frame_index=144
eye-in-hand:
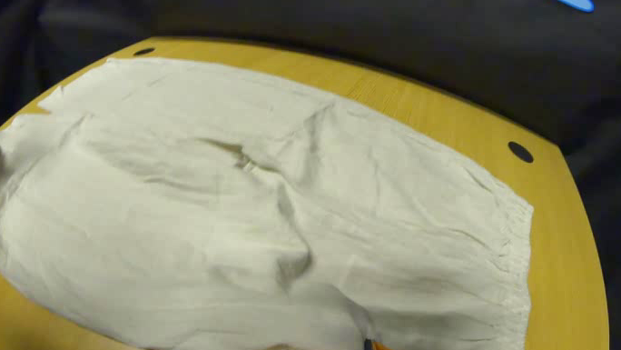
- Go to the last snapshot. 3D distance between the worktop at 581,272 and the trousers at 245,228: 14.8 inches
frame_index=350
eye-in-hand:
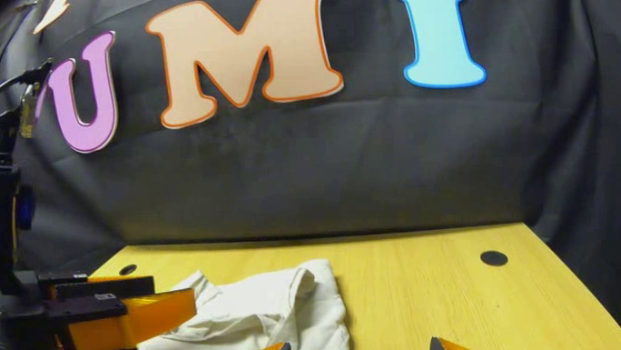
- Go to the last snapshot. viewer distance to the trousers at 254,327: 12.8 inches
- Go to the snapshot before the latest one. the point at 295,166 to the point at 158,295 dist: 6.8 inches
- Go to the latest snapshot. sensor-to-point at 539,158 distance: 18.8 inches
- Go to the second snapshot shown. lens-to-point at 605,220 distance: 15.7 inches
